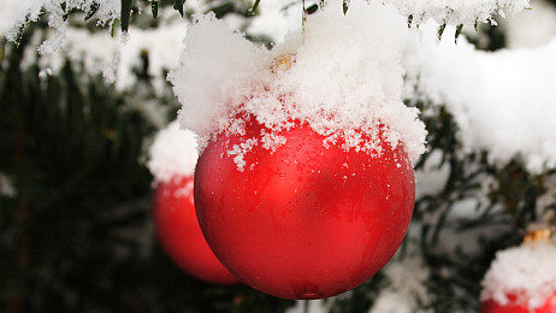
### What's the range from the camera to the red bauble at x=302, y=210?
24.5 cm

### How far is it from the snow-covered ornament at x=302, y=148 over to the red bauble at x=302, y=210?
1.8 cm

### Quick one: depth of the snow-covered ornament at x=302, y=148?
24.6 cm

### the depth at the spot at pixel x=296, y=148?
24.6 cm

